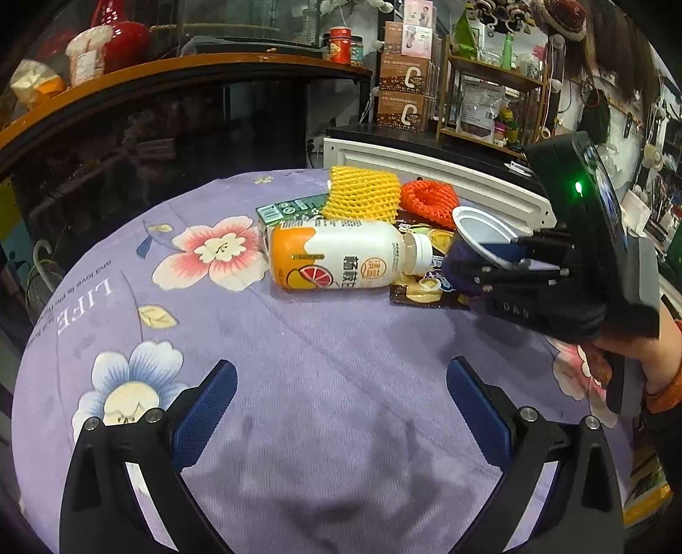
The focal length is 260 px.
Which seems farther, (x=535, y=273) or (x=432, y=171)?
(x=432, y=171)

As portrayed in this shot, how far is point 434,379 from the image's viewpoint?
0.175 m

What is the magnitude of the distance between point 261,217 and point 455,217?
0.189 meters

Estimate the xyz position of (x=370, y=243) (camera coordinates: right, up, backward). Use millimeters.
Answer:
(23, 34, -208)

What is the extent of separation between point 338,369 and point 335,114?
1.308m

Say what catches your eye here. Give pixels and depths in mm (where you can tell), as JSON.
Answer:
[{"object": "green carton", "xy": [290, 209], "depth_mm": 256}, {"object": "brown snack wrapper", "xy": [426, 293], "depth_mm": 240}, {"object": "tilted cup", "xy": [477, 230], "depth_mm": 247}, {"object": "red foam net", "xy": [428, 200]}, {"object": "purple flowered cloth", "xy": [298, 341], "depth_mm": 198}, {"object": "orange-and-white bottle", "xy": [341, 255], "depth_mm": 205}]

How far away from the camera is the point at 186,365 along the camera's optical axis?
0.171 metres

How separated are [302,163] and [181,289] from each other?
49.87 inches

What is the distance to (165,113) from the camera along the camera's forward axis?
3.590ft

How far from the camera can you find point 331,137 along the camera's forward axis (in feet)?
2.572

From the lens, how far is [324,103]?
1.097m

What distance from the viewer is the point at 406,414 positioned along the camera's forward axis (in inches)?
6.11

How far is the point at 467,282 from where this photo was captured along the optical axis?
22.1 cm

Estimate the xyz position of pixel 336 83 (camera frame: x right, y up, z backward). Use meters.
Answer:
(-0.029, 0.988, -0.999)

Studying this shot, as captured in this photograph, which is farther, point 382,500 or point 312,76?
point 312,76

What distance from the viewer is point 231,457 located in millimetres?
126

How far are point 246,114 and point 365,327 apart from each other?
1.539 meters
